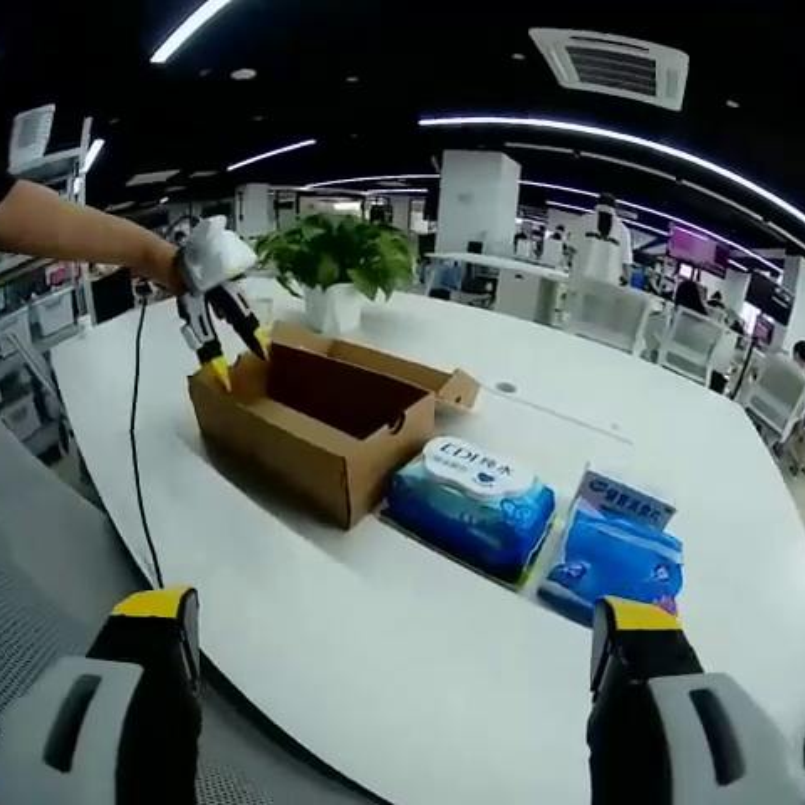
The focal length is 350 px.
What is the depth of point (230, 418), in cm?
37.3
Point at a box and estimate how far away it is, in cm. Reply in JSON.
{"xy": [331, 415], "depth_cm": 48.8}
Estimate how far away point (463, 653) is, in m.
0.230
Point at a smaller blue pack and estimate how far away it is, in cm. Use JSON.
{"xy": [465, 498], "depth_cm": 29.4}
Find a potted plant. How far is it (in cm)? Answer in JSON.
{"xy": [344, 259], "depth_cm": 70.8}
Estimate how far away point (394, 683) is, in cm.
20.8
